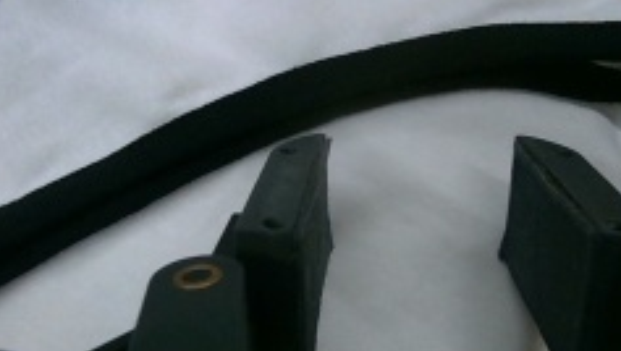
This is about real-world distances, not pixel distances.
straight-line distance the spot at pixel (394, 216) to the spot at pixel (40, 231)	7.0 centimetres.
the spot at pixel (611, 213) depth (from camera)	6.7 centimetres.
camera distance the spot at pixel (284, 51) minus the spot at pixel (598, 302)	6.5 centimetres.
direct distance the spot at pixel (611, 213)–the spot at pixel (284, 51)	8.5 centimetres.
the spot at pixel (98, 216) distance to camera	11.9 centimetres.
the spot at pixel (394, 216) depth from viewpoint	11.5 centimetres.
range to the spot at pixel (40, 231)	11.8 centimetres.
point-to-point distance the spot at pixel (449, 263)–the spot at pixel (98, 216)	7.0 centimetres.
